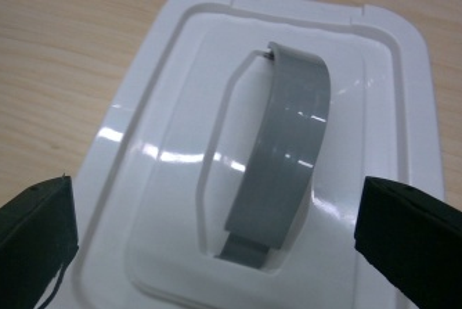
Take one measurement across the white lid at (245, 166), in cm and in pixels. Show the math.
Actual size: about 18.4 cm
Edge pixels: (82, 166), (441, 166)
Size in pixels = 441 - 82 = 359 px
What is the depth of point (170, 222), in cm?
14.9
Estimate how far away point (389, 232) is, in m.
0.075
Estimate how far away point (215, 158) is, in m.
0.163
